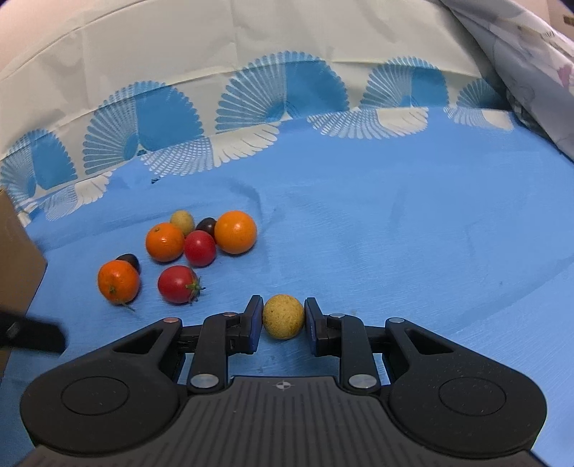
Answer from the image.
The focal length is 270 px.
Distance from the point at x=216, y=88 to the point at x=255, y=55 (centimeters)? Just the number. 9.9
Would the point at x=100, y=211 be more than 68 centimeters from the camera in this shot? nope
How far is the point at x=338, y=119 away from the point at x=499, y=253 (centimeters)? Just the number. 35.5
I need the actual distance from the point at x=204, y=342 to the point at x=100, y=211, not the on-screen one. Measure in centimeters. Just the number. 37.9
The point at x=211, y=198 and the point at x=255, y=55: which one is nearer to the camera? point at x=211, y=198
Estimate the depth separation of the point at x=338, y=119 relative to the point at x=499, y=253. Measure in centimeters. Just the number. 25.7
